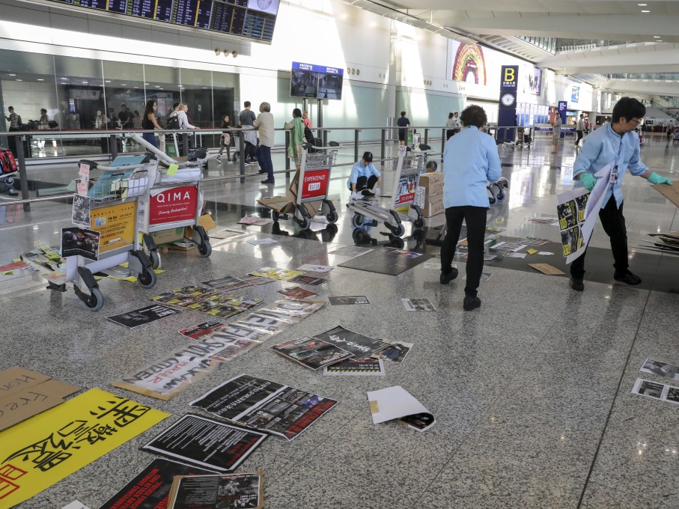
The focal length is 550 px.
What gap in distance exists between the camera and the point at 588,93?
62.6 m

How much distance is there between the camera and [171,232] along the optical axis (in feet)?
17.8

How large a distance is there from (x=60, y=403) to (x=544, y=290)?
3.71 metres

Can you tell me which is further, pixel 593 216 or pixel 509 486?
pixel 593 216

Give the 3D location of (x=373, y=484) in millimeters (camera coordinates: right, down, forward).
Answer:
(135, 920, 2192)

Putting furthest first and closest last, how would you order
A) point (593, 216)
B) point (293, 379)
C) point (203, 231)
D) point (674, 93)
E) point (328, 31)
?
point (674, 93)
point (328, 31)
point (203, 231)
point (593, 216)
point (293, 379)

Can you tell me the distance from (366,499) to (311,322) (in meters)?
1.87

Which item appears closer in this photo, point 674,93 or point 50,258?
point 50,258

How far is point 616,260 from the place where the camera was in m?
4.86

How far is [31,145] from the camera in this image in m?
12.7

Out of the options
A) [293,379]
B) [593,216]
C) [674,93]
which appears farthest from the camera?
[674,93]

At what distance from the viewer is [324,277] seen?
4.98 m

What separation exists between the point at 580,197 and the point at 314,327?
7.98 ft

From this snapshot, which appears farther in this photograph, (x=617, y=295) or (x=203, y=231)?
(x=203, y=231)

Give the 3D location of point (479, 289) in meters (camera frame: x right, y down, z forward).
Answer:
(1.20, 0.30, 4.68)

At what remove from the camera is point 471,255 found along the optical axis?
4232 millimetres

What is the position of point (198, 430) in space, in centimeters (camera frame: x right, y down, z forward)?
(-64, 81, 252)

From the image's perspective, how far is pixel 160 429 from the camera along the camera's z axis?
8.40 ft

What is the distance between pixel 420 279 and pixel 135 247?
96.6 inches

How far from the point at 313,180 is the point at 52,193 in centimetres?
512

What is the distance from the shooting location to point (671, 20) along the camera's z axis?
20.3 metres

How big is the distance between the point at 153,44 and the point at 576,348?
14.5m

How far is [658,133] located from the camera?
181 feet
